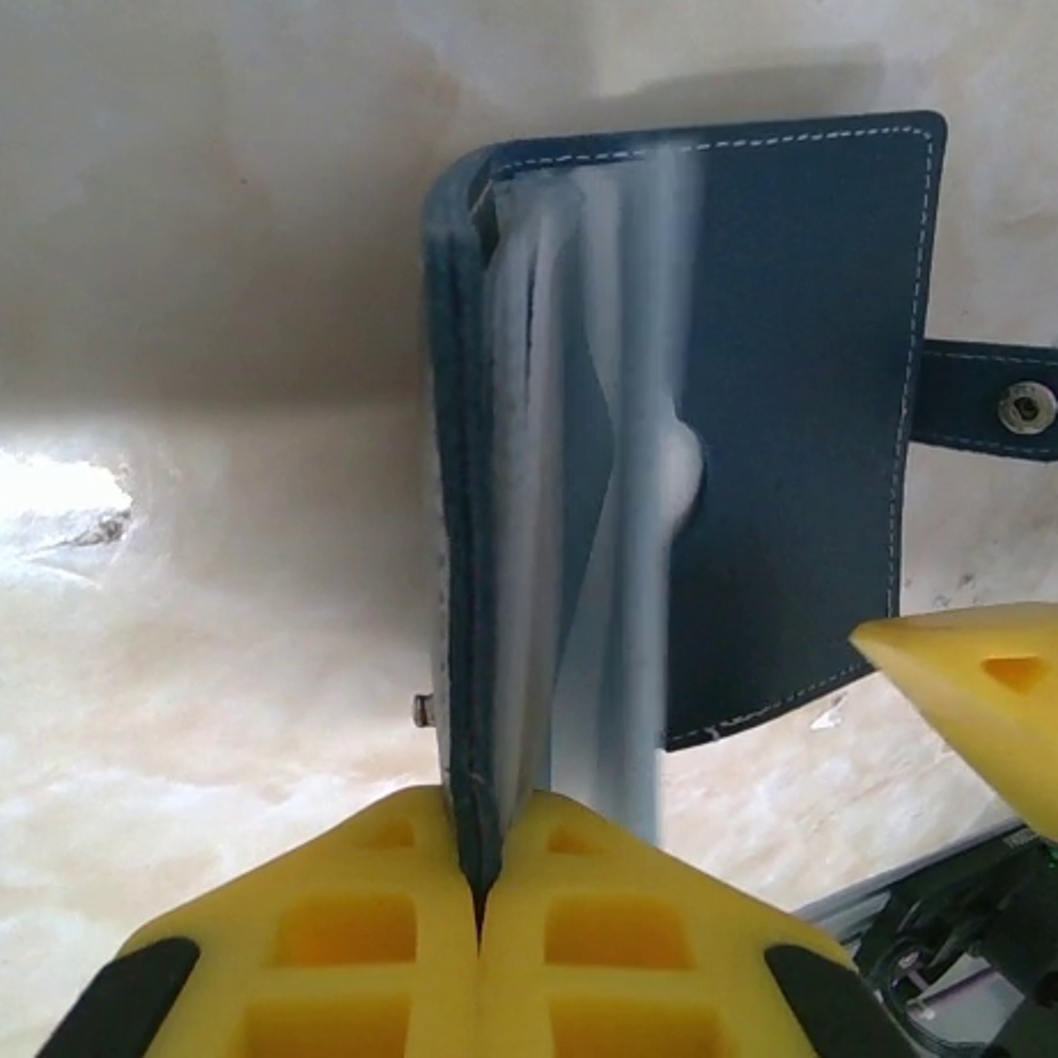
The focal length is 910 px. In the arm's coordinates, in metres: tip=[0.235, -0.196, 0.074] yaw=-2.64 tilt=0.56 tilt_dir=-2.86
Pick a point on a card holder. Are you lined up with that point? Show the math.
Card holder: pixel (788, 416)
Where the gripper would land: (269, 550)
Gap right in the picture ≈ 0.079 m
Gap up in the picture ≈ 0.015 m
Picture right, in the arm's axes = (cos(yaw), sin(yaw)) = (cos(-2.64), sin(-2.64)) = (-0.877, -0.481)
Picture up, in the arm's axes = (-sin(yaw), cos(yaw)) = (0.481, -0.877)
Move = gap right · picture right + gap up · picture up = 0.079 · (-0.877, -0.481) + 0.015 · (0.481, -0.877) = (-0.062, -0.051) m
Goal = tip + move = (0.235, -0.196) + (-0.062, -0.051) = (0.173, -0.247) m
Length of the move = √((-0.062)² + (-0.051)²) = 0.080 m
Lined up (within 0.02 m)? 0.080 ≥ 0.02, so no
